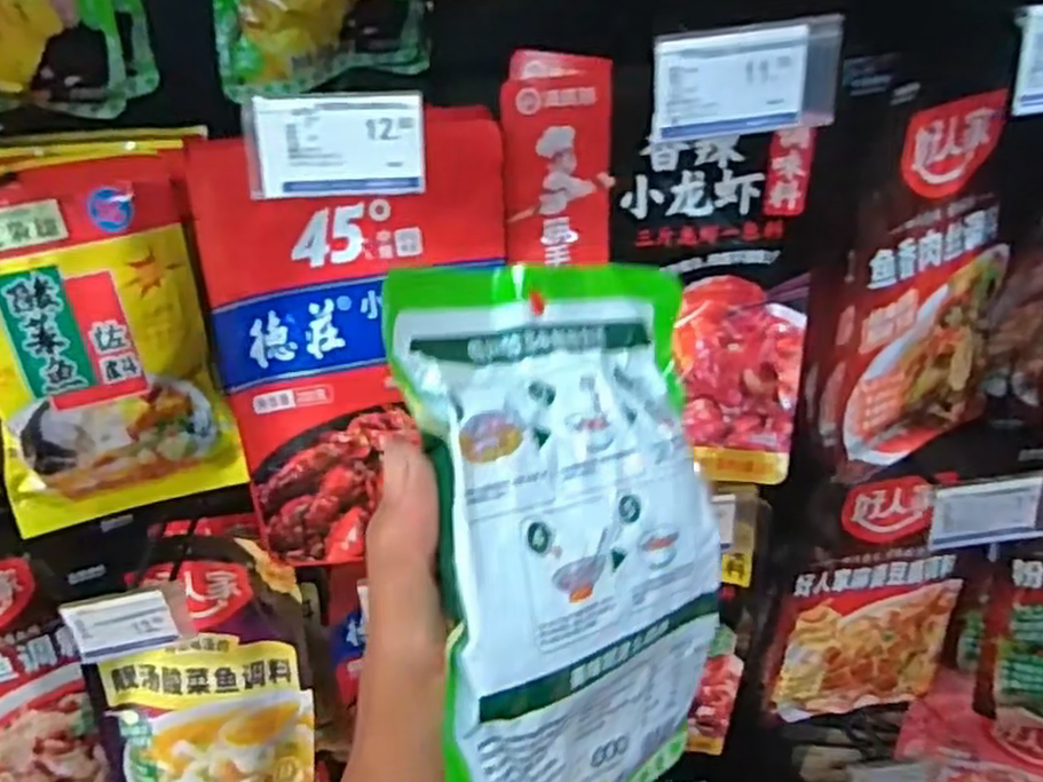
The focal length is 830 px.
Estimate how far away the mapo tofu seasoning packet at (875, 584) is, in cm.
64.0
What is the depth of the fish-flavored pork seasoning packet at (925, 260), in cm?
51.9
